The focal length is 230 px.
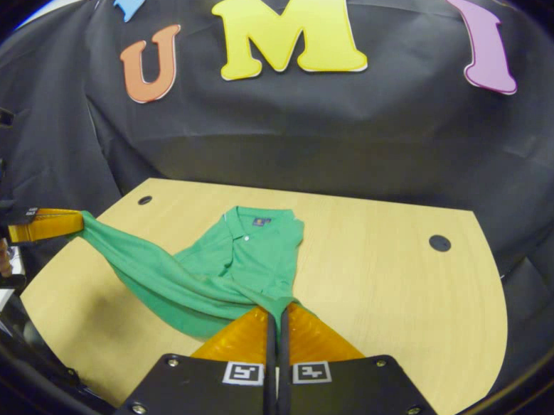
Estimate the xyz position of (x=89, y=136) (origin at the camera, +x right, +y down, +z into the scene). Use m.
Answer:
(-0.801, -0.346, 0.678)

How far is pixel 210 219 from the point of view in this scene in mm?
547

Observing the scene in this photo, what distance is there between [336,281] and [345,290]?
0.088 ft

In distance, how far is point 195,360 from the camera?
64 millimetres

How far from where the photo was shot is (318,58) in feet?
1.24

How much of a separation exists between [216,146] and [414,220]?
22.57 inches

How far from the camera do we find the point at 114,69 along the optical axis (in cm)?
53.0

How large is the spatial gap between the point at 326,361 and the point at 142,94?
85.7 cm

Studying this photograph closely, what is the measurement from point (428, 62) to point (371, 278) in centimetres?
49.0

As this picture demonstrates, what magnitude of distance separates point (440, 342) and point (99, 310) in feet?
2.00

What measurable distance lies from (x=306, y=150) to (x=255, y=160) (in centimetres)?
15.1

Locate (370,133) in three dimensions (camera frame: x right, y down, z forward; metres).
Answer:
(0.205, -0.185, 0.446)

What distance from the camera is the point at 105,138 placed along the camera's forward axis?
2.399 feet

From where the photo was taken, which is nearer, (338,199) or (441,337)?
(441,337)

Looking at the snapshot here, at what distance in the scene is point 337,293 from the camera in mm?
340

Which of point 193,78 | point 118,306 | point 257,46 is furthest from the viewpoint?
point 193,78

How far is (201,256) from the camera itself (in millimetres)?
429

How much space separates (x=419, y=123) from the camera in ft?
1.25

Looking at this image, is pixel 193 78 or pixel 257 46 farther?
pixel 193 78

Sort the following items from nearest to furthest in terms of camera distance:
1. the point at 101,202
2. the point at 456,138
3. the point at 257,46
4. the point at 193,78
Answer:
the point at 456,138
the point at 257,46
the point at 193,78
the point at 101,202

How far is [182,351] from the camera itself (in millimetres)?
255

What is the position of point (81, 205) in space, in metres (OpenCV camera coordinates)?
(-0.842, -0.010, 0.709)

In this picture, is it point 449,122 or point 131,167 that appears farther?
point 131,167
